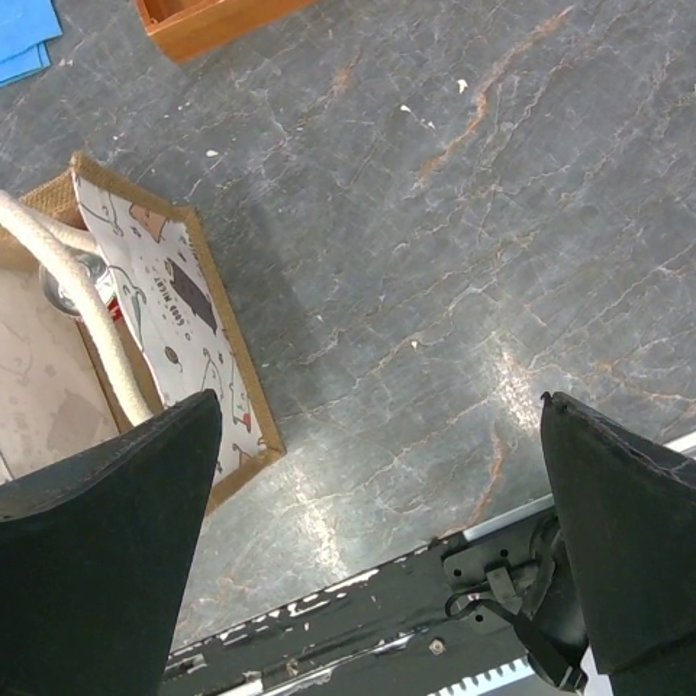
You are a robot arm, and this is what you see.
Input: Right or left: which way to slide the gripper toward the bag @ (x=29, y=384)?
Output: The bag @ (x=29, y=384)? left.
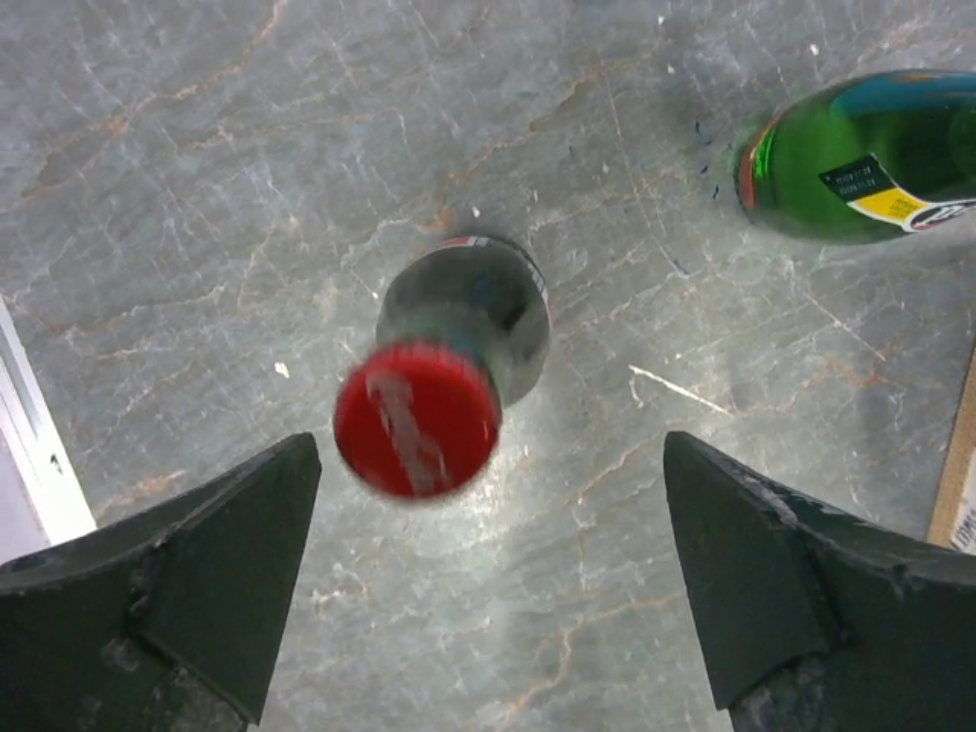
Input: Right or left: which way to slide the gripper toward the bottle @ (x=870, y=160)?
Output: The bottle @ (x=870, y=160)? right.
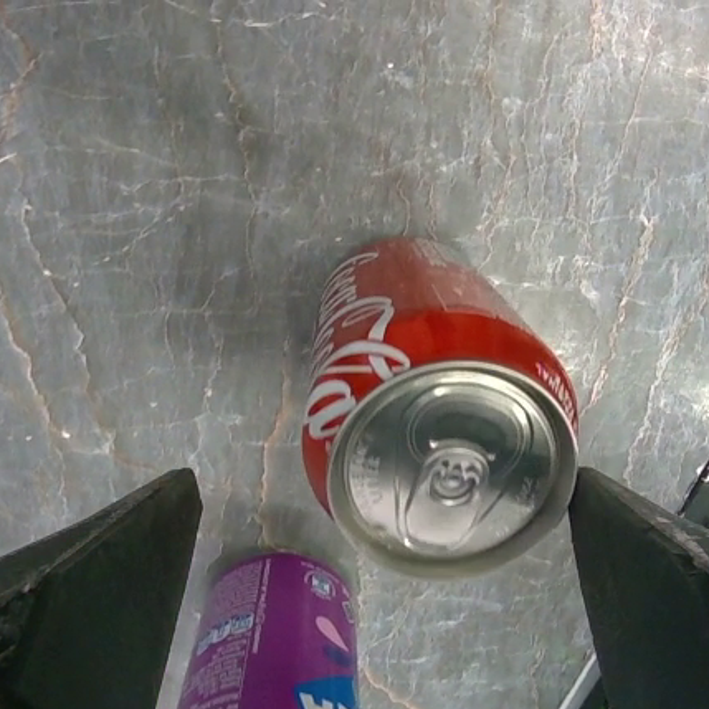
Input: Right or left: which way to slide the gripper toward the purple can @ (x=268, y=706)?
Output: The purple can @ (x=268, y=706)? left.
